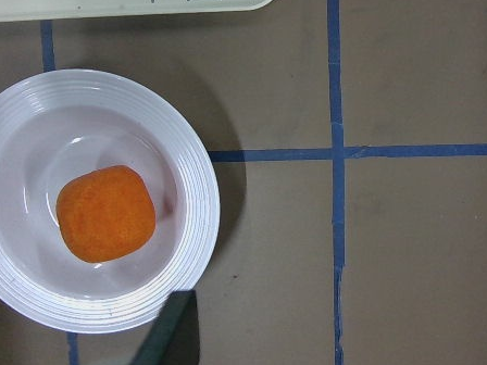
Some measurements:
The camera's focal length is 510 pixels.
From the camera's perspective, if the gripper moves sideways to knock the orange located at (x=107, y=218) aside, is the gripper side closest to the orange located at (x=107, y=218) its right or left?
left
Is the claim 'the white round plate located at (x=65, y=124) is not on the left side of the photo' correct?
no
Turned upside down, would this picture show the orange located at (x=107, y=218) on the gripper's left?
no
